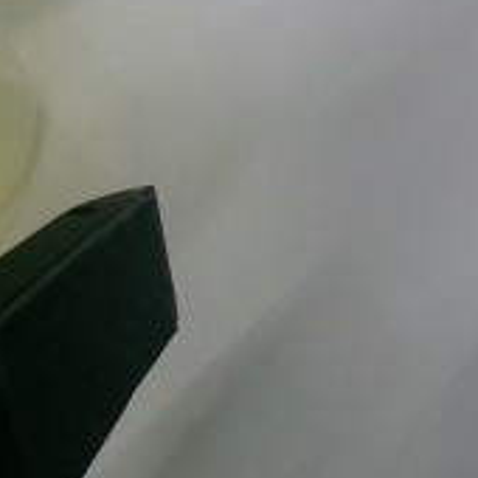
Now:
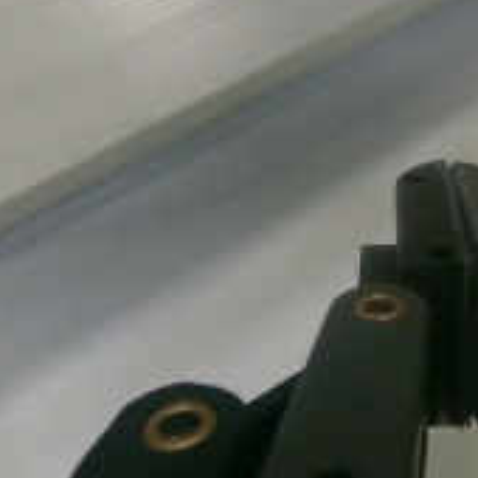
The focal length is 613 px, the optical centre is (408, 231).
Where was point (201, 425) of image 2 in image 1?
on the gripper
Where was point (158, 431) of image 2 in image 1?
on the gripper
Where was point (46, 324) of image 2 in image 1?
out of view
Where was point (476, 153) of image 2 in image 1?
out of view
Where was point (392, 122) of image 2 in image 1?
out of view
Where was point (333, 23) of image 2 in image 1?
out of view
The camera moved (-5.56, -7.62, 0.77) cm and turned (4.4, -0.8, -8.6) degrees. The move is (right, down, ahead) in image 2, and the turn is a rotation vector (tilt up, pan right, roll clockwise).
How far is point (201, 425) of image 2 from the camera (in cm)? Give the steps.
Match in image 1: it moves with the camera, so can't triangulate
Depth ≈ 6.2 cm
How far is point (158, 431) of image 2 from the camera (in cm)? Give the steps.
Match in image 1: it moves with the camera, so can't triangulate
Depth ≈ 6.1 cm
